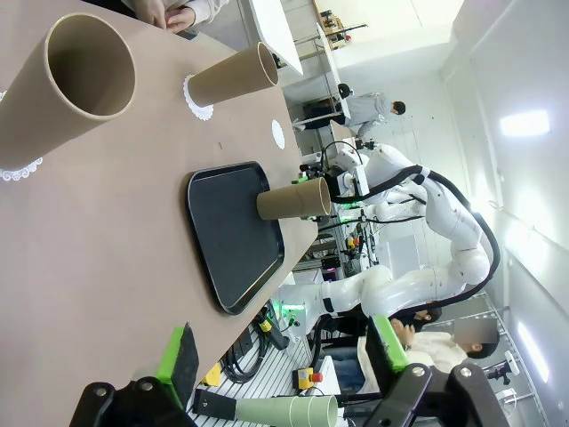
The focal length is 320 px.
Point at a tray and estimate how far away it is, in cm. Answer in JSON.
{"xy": [242, 246], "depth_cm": 64.7}
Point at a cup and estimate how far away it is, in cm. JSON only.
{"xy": [250, 71], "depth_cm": 51.7}
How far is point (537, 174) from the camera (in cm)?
263.3
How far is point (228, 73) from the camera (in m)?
0.528
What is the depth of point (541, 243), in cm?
269.9
